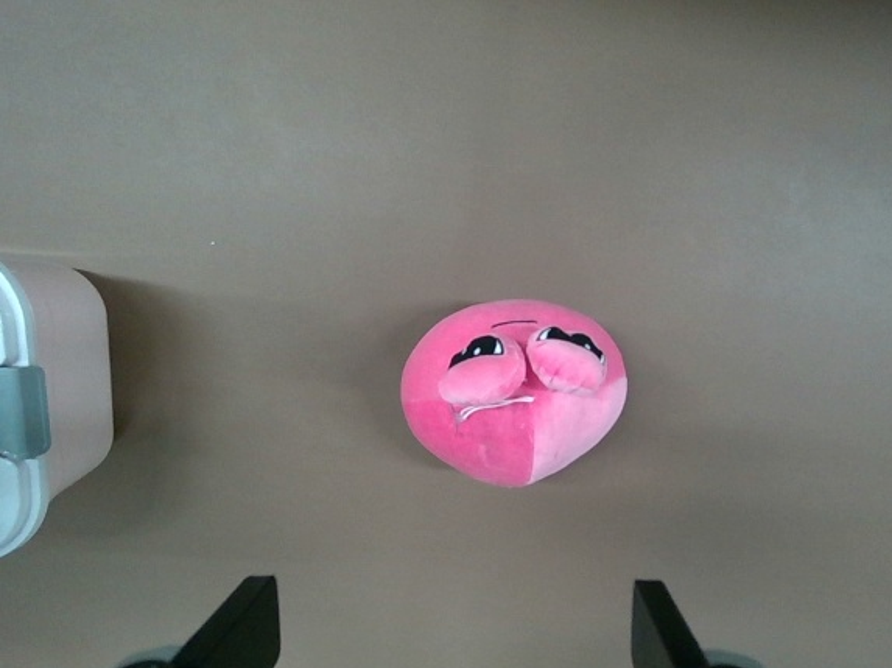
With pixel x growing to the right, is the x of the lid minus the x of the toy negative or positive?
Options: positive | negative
negative

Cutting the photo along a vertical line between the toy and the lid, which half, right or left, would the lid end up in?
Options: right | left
left

